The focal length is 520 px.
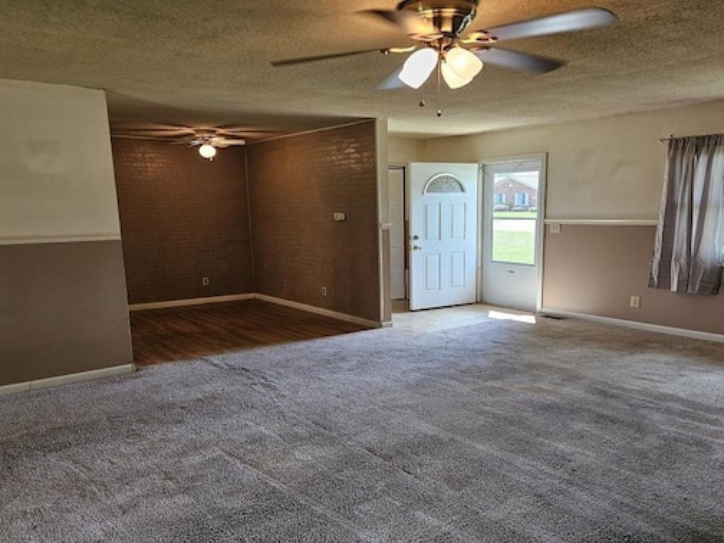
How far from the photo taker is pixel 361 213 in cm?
568

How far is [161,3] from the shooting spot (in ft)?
7.07

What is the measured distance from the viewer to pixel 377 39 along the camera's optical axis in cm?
263

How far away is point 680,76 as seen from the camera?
11.6ft

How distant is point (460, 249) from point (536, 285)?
3.47 ft

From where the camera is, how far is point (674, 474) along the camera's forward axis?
8.12 ft

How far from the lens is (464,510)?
2237 millimetres

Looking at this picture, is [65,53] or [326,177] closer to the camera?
[65,53]

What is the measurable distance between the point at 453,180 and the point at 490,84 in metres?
2.88

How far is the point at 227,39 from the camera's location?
2.64m

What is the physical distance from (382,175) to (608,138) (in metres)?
2.38

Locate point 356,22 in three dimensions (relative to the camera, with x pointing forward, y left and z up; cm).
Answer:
(238, 2, 114)

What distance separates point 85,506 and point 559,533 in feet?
6.73

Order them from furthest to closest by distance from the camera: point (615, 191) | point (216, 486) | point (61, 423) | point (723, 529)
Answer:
point (615, 191) > point (61, 423) > point (216, 486) > point (723, 529)

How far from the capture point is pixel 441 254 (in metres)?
6.57

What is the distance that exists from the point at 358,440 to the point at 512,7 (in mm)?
2290

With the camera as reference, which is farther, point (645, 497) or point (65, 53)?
point (65, 53)

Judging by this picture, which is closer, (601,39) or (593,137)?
(601,39)

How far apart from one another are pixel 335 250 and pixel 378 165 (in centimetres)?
120

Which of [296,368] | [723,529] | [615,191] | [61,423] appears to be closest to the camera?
[723,529]

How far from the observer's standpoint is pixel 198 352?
15.9 feet

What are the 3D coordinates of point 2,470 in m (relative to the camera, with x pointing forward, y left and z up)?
(2.71, 1.84, -1.02)

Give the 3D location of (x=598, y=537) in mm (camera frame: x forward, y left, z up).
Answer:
(2036, -932, -1050)
